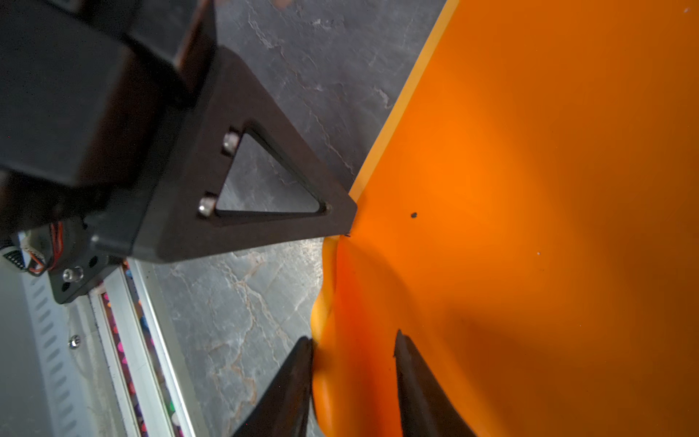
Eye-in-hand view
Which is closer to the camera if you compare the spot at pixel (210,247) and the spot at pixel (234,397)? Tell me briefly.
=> the spot at pixel (210,247)
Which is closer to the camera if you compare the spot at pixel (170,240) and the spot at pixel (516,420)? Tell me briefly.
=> the spot at pixel (170,240)
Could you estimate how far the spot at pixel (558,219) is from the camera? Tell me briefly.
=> Somewhere near 112 millimetres.
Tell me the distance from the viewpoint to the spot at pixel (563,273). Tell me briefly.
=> Around 110 millimetres.
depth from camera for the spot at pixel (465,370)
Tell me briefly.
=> About 117 millimetres.
